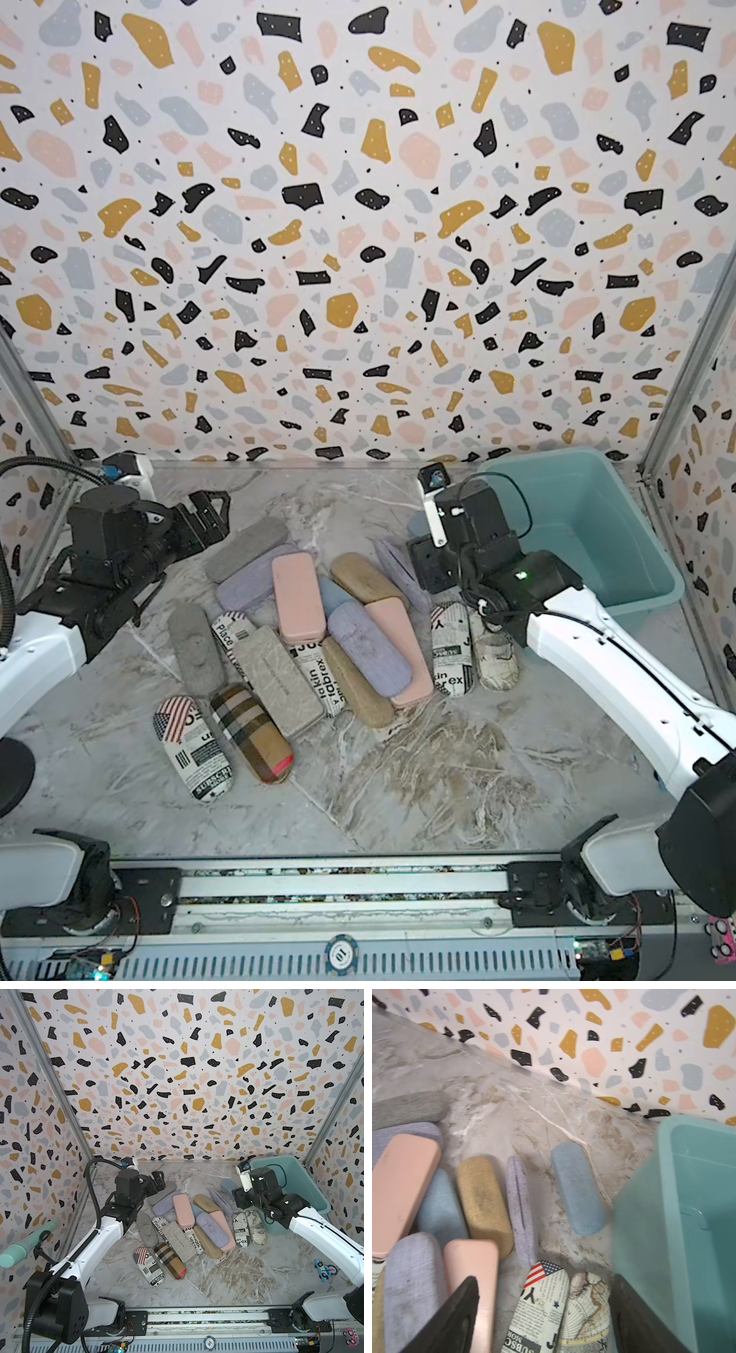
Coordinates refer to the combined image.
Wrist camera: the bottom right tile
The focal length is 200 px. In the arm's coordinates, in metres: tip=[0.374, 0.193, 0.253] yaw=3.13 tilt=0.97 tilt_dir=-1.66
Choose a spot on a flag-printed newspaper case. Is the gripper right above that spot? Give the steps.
Flag-printed newspaper case: at (541, 1307)
Going straight down, the gripper lands at: (527, 1289)
Gap right in the picture: about 0.019 m
Gap up in the picture: about -0.019 m
Picture right, in the arm's axes = (cos(yaw), sin(yaw)) = (cos(3.13), sin(3.13)) = (-1.000, 0.012)
Picture up, in the arm's axes = (-sin(yaw), cos(yaw)) = (-0.012, -1.000)
Move = gap right * picture right + gap up * picture up = 0.019 * (-1.000, 0.012) + (-0.019) * (-0.012, -1.000) = (-0.019, 0.019) m
Goal = tip + move = (0.374, 0.193) + (-0.019, 0.019) = (0.355, 0.212) m
Length of the move = sqrt((-0.019)^2 + 0.019^2) = 0.027 m
Lined up (within 0.02 m)? 0.027 >= 0.02, so no
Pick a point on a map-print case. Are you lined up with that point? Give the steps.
Map-print case: at (586, 1304)
Going straight down, the gripper lands at: (527, 1289)
Gap right in the picture: about 0.078 m
Gap up in the picture: about -0.015 m
Picture right, in the arm's axes = (cos(yaw), sin(yaw)) = (cos(3.13), sin(3.13)) = (-1.000, 0.012)
Picture up, in the arm's axes = (-sin(yaw), cos(yaw)) = (-0.012, -1.000)
Move = gap right * picture right + gap up * picture up = 0.078 * (-1.000, 0.012) + (-0.015) * (-0.012, -1.000) = (-0.078, 0.016) m
Goal = tip + move = (0.374, 0.193) + (-0.078, 0.016) = (0.296, 0.209) m
Length of the move = sqrt((-0.078)^2 + 0.016^2) = 0.080 m
Lined up (within 0.02 m)? 0.080 >= 0.02, so no
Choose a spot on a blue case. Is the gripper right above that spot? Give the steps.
Blue case: at (576, 1190)
Going straight down, the gripper lands at: (527, 1289)
Gap right in the picture: about 0.072 m
Gap up in the picture: about 0.133 m
Picture right, in the arm's axes = (cos(yaw), sin(yaw)) = (cos(3.13), sin(3.13)) = (-1.000, 0.012)
Picture up, in the arm's axes = (-sin(yaw), cos(yaw)) = (-0.012, -1.000)
Move = gap right * picture right + gap up * picture up = 0.072 * (-1.000, 0.012) + 0.133 * (-0.012, -1.000) = (-0.074, -0.132) m
Goal = tip + move = (0.374, 0.193) + (-0.074, -0.132) = (0.300, 0.061) m
Length of the move = sqrt((-0.074)^2 + (-0.132)^2) = 0.151 m
Lined up (within 0.02 m)? 0.151 >= 0.02, so no
